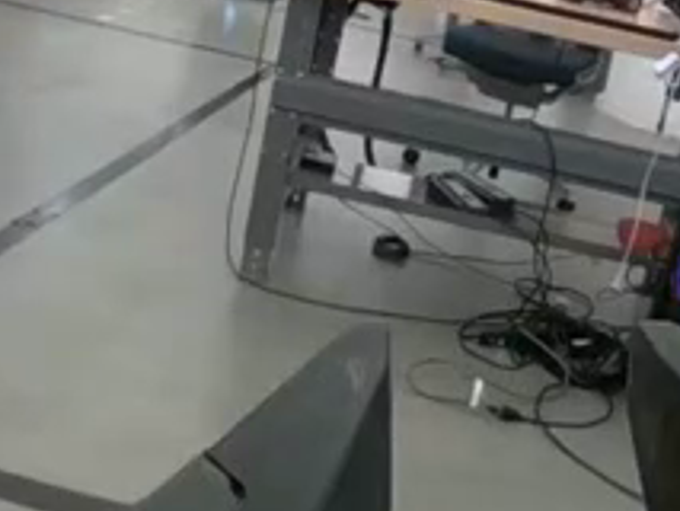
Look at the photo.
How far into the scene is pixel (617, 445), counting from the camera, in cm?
roughly 224.7 centimetres

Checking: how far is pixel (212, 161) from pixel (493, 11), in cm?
roughly 154.4 centimetres

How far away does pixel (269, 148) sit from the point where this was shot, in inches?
roughly 102.4 inches

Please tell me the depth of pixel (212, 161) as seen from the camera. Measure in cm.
roughly 348.9 centimetres

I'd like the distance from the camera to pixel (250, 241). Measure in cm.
roughly 272.2 centimetres

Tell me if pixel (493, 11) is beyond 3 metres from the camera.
no

